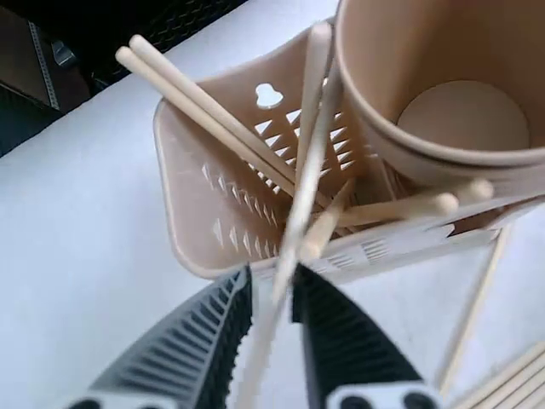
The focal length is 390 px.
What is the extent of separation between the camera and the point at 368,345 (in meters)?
0.096

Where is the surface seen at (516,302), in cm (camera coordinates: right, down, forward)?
(14.2, 5.8, 21.9)

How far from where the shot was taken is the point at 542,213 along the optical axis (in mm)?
220

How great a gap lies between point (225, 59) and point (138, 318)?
202 mm

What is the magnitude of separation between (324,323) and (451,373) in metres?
0.162

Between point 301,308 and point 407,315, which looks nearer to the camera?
point 301,308

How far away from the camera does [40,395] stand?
0.292 meters

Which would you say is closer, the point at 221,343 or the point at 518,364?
the point at 221,343

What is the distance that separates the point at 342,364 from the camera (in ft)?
0.297

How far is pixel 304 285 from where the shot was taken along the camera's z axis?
123 millimetres

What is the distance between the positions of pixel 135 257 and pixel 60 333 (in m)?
0.085

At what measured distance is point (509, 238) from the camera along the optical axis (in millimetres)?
223

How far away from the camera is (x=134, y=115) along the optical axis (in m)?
0.313

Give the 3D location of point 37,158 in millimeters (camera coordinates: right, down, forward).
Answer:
(-194, -36, 335)

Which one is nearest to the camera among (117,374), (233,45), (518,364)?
(117,374)

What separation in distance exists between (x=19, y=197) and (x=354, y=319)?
1.078ft

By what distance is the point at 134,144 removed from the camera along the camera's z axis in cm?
30.8

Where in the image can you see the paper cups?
[460, 119]
